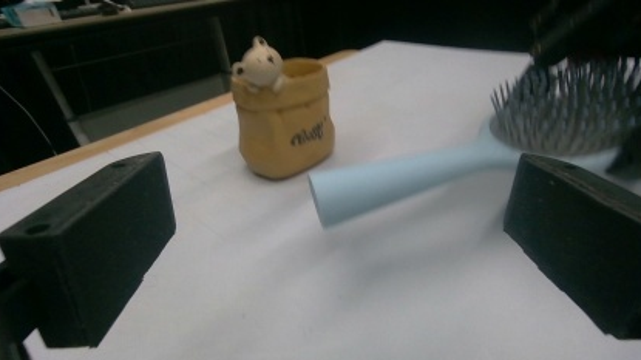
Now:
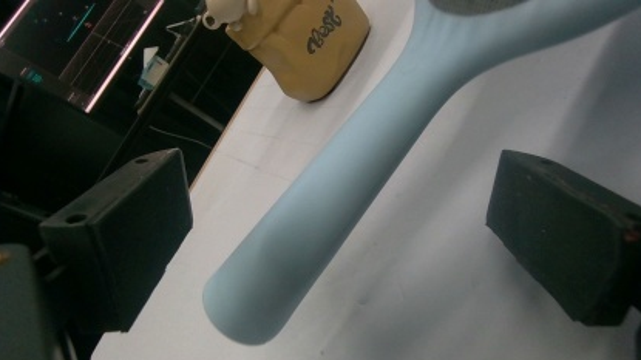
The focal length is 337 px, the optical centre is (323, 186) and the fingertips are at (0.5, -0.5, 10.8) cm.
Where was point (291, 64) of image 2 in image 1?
[273, 142]
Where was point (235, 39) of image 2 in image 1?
[241, 93]
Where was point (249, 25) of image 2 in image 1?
[263, 95]
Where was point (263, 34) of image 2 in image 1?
[268, 108]
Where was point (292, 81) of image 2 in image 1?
[262, 152]
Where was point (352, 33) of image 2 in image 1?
[322, 149]
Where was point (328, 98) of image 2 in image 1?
[278, 183]
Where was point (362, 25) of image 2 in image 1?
[329, 147]
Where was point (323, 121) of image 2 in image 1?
[270, 199]
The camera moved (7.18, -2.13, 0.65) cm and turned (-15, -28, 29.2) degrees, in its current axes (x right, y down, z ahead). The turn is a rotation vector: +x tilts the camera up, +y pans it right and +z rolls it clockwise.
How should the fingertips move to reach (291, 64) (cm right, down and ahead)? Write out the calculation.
Same point in image 1: (273, 142)
Lens distortion: small
Without the rotation = (273, 142) rotated by (15, 28, -29.2) degrees = (396, 36)
Shift in x = 396 - 291 = 105 px
Pixels from centre = 396 - 323 = 73 px
Depth = (focal length * move right - pixels from centre * move ahead) / shift = (337 * 7.18 - 73 * 0.65) / 105 = (2419.66 - 47.45) / 105 = 2372.21 / 105 = 22.6 cm
Right of the camera = (x - centre x) * depth / focal length = (291 - 323) * 22.6 / 337 = -2.1 cm
Down from the camera = (y - centre y) * depth / focal length = (64 - 186) * 22.6 / 337 = -8.2 cm
Offset = (right, down, depth) - fingertips = (-2.1, -8.2, 22.6) - (0.5, -0.5, 10.8) = (-2.6, -7.7, 11.8) cm
Between the fingers? no
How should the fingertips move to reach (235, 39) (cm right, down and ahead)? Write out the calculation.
Same point in image 1: (241, 93)
Lens distortion: small
Without the rotation = (241, 93) rotated by (15, 28, -29.2) degrees = (341, 11)
Shift in x = 341 - 235 = 106 px
Pixels from centre = 341 - 323 = 18 px
Depth = (focal length * move right - pixels from centre * move ahead) / shift = (337 * 7.18 - 18 * 0.65) / 106 = (2419.66 - 11.7) / 106 = 2407.96 / 106 = 22.7 cm
Right of the camera = (x - centre x) * depth / focal length = (235 - 323) * 22.7 / 337 = -5.9 cm
Down from the camera = (y - centre y) * depth / focal length = (39 - 186) * 22.7 / 337 = -9.9 cm
Offset = (right, down, depth) - fingertips = (-5.9, -9.9, 22.7) - (0.5, -0.5, 10.8) = (-6.4, -9.4, 11.9) cm
Between the fingers? no
